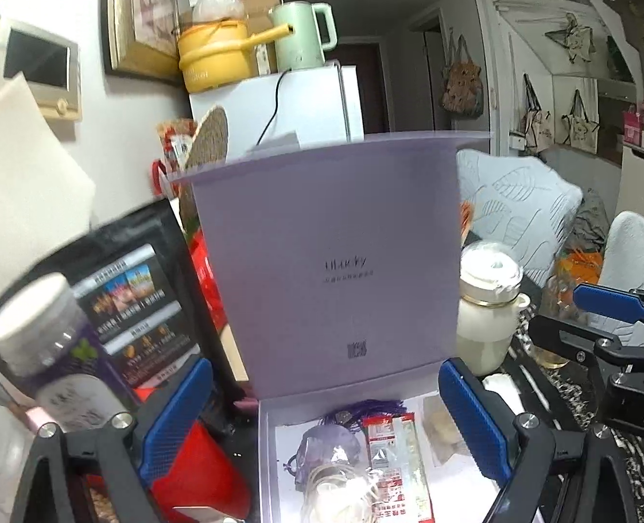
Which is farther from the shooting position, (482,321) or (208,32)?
(208,32)

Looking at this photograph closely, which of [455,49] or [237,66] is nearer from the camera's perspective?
[237,66]

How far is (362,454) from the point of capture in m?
0.26

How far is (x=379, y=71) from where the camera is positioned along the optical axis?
3192mm

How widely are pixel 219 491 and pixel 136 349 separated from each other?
5.37 inches

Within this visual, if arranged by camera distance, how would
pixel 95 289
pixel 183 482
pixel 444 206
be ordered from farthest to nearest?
1. pixel 444 206
2. pixel 95 289
3. pixel 183 482

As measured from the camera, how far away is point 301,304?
256mm

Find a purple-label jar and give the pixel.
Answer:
[57,364]

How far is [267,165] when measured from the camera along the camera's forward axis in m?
0.21

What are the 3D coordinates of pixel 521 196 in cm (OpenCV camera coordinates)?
(46.3, -15.7, 56.9)

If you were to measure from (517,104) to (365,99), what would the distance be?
231.7 cm

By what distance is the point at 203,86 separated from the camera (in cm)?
71.2

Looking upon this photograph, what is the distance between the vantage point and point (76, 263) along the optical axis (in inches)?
7.06

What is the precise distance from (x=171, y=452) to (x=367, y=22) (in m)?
3.49

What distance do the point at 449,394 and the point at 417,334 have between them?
192 millimetres

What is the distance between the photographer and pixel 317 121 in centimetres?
83.4

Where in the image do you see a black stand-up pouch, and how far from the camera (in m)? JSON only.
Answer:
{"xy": [140, 296], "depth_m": 0.216}

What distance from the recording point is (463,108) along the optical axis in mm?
1777

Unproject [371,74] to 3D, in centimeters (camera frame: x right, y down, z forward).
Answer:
(62.6, -238.2, 321.6)
